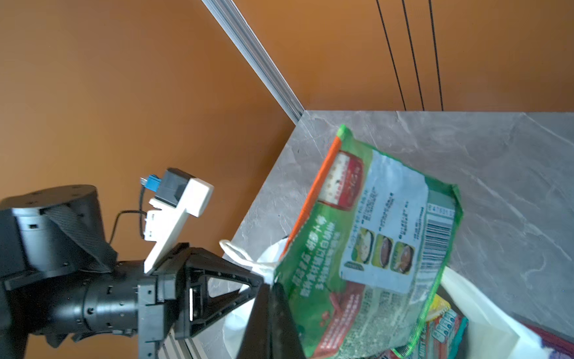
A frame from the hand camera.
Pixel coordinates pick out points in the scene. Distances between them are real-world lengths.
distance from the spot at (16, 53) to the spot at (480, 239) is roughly 798 mm
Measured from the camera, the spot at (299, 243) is 103 mm away.
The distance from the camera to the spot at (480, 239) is 373 mm.
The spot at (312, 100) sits 700 mm from the camera.
